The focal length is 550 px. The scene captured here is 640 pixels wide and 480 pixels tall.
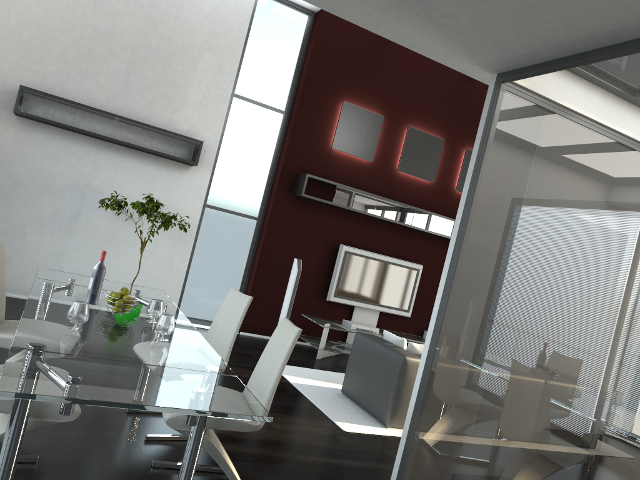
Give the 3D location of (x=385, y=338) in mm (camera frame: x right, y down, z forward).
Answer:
(651, 982, 5528)

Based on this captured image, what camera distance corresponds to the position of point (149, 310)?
3198 millimetres

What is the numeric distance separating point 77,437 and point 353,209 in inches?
197

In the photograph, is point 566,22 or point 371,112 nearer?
point 566,22

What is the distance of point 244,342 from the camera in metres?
6.92

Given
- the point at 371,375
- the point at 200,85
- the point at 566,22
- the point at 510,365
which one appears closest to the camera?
the point at 566,22

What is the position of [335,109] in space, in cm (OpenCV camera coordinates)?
(21, -181, 767)

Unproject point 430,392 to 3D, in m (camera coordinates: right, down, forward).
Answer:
(0.66, 0.91, 3.28)

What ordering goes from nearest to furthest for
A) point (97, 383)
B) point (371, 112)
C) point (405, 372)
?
point (97, 383)
point (405, 372)
point (371, 112)

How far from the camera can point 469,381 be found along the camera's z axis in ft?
9.92

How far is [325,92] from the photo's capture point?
24.9 feet

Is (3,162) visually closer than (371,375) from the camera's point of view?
No

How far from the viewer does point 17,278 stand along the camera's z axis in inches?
246

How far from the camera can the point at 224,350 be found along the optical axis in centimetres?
368

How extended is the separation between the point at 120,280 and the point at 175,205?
3.70 feet

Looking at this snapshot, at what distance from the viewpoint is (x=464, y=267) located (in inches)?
129

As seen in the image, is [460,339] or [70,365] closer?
[70,365]

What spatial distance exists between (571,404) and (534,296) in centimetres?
55

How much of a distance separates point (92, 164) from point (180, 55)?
1691mm

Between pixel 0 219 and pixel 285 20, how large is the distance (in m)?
4.33

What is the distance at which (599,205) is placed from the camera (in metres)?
2.54

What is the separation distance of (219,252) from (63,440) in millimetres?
4407

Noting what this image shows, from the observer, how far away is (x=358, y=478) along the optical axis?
11.9ft
